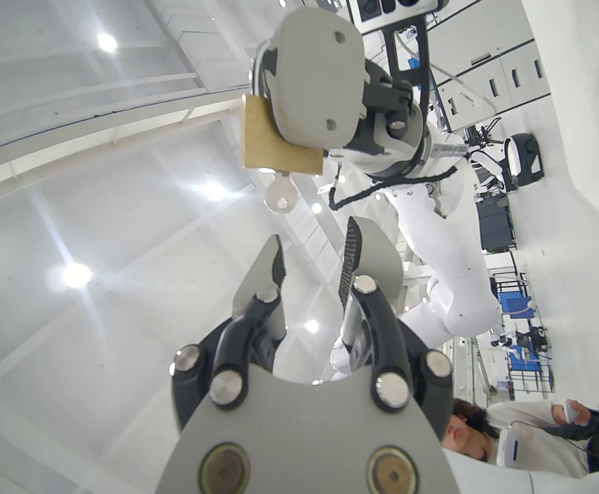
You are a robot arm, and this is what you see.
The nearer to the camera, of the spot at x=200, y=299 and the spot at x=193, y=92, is the spot at x=200, y=299.
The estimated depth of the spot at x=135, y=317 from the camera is 2.23 m.
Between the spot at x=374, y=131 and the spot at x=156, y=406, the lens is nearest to the spot at x=374, y=131.
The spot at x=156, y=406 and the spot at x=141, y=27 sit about 4.79 m from each other.
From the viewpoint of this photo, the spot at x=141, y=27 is 2.78 m away.
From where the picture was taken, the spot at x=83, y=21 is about 2.21 m away.
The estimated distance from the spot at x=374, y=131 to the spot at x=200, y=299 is 3.03 m.
